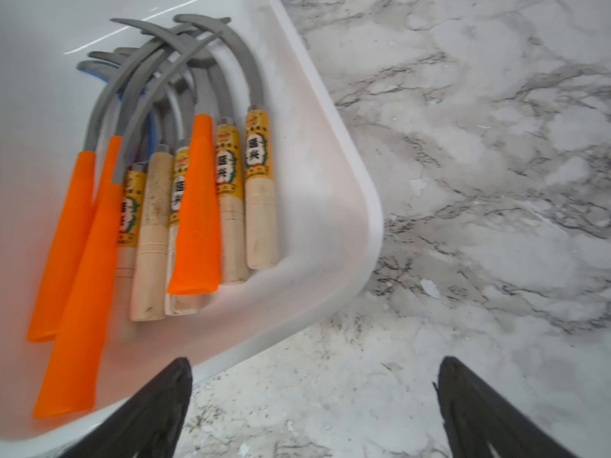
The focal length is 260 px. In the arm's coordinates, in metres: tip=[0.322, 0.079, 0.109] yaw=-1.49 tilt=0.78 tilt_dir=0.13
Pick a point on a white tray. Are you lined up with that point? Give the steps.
White tray: pixel (20, 99)
Going straight down, the gripper lands at: (316, 344)
Error right in the image ≈ -0.266 m
Error up in the image ≈ 0.191 m
Image right, in the arm's axes = (cos(yaw), sin(yaw)) = (cos(-1.49), sin(-1.49)) = (0.081, -0.997)
Image up, in the arm's axes = (-sin(yaw), cos(yaw)) = (0.997, 0.081)
Move = error right × image right + error up × image up = -0.266 × (0.081, -0.997) + 0.191 × (0.997, 0.081) = (0.169, 0.281) m
Goal = tip + move = (0.322, 0.079) + (0.169, 0.281) = (0.491, 0.360) m
Length of the move = √(0.169² + 0.281²) = 0.328 m
Lined up (within 0.02 m)? 0.328 ≥ 0.02, so no
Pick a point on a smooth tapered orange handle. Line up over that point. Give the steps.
Smooth tapered orange handle: pixel (75, 218)
Going straight down, the gripper lands at: (316, 344)
Error right in the image ≈ -0.180 m
Error up in the image ≈ 0.084 m
Image right, in the arm's axes = (cos(yaw), sin(yaw)) = (cos(-1.49), sin(-1.49)) = (0.081, -0.997)
Image up, in the arm's axes = (-sin(yaw), cos(yaw)) = (0.997, 0.081)
Move = error right × image right + error up × image up = -0.180 × (0.081, -0.997) + 0.084 × (0.997, 0.081) = (0.069, 0.186) m
Goal = tip + move = (0.322, 0.079) + (0.069, 0.186) = (0.391, 0.265) m
Length of the move = √(0.069² + 0.186²) = 0.198 m
Lined up already (within 0.02 m)? 0.198 ≥ 0.02, so no
